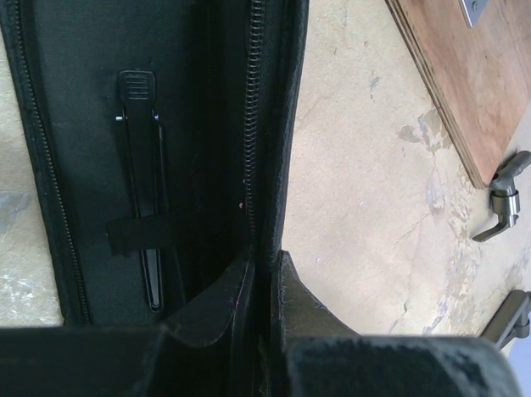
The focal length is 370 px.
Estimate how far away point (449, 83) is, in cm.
30.8
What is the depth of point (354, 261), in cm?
29.7
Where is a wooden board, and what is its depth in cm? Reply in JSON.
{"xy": [482, 63], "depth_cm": 33.6}
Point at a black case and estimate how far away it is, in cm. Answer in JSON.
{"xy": [157, 73], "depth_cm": 16.6}
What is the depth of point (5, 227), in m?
0.14
